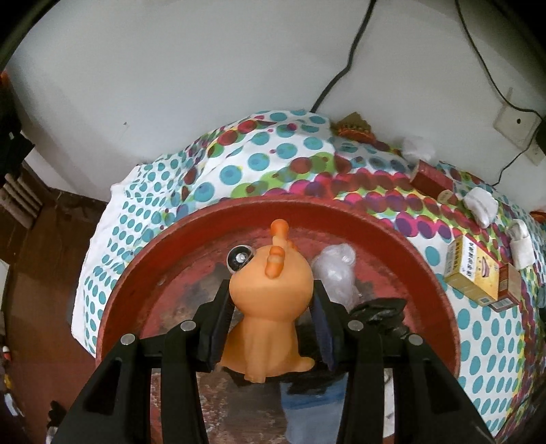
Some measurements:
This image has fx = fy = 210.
Query: Which is at less depth: the point at (140, 320) or the point at (300, 311)?
Result: The point at (300, 311).
Query: Give the pixel coordinates of a red box.
Result: (430, 178)
Query: Say the depth of the orange toy animal. No need to be exact. Spell it out.
Result: Ninety-three millimetres.
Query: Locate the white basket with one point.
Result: Can't see any white basket.
Query: Is the round red tray at (341, 215) less than 300 millimetres from the camera?
Result: Yes.
